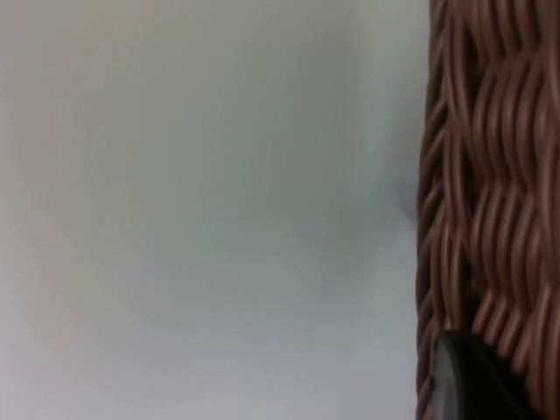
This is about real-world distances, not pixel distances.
The estimated distance from the spot at 41,184 to the spot at 222,348 is 145 mm.
From where the picture was taken, the spot at 41,184 is about 297 mm away.
The spot at 405,102 lies at a distance from the spot at 336,149 of about 65 mm.
